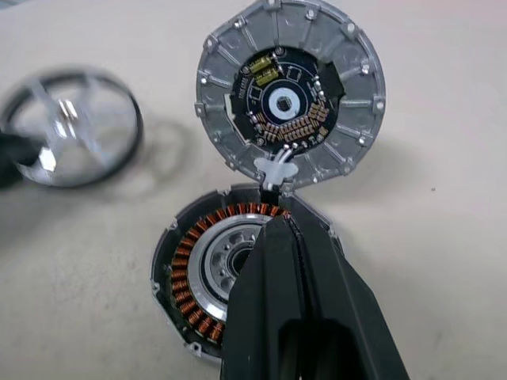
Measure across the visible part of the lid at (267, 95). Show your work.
Actual size ≈ 8.9 cm
Endpoints: (196, 95), (384, 95)
Apparent size = 384 − 196 = 188 px
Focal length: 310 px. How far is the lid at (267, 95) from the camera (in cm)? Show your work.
Depth = focal length × actual size ÷ apparent size = 310 × 8.9 ÷ 188 = 14.7 cm
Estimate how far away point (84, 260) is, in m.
0.181
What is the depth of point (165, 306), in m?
0.138
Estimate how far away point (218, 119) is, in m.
0.164
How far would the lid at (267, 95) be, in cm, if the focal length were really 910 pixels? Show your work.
Depth = focal length × actual size ÷ apparent size = 910 × 8.9 ÷ 188 = 43.1 cm
